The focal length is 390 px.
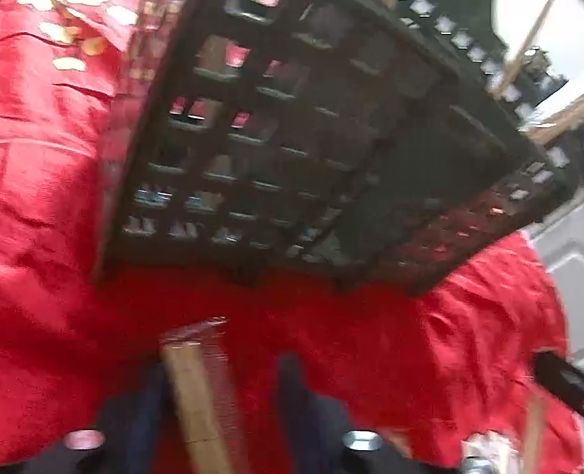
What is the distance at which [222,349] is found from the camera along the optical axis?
122mm

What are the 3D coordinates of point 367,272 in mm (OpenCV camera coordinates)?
(34, 15, 171)

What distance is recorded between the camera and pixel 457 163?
11.4 centimetres

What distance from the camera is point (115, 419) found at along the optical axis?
78mm

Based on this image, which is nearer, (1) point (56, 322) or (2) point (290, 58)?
(2) point (290, 58)

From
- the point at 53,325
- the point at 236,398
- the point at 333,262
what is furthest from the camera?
the point at 333,262

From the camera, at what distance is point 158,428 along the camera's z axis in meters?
0.090

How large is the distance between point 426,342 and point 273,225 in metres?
0.118

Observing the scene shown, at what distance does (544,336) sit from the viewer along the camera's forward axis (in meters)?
0.305

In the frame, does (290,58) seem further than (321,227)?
No

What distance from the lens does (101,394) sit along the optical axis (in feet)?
0.304

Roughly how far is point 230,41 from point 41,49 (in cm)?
15.5

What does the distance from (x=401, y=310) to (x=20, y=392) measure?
0.172 meters

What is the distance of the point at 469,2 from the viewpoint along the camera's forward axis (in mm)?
138

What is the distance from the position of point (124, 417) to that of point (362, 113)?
9.2cm

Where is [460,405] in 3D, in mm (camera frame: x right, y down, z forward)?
(97, 88, 185)

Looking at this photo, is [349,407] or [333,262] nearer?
[349,407]

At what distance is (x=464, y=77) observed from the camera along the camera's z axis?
0.276 ft

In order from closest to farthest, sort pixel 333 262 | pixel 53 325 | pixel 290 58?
pixel 290 58, pixel 53 325, pixel 333 262

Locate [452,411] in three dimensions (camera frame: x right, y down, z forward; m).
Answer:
(0.089, 0.088, 0.178)

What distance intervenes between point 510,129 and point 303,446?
0.376 feet

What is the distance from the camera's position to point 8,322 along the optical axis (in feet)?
0.280

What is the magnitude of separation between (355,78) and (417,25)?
0.097m
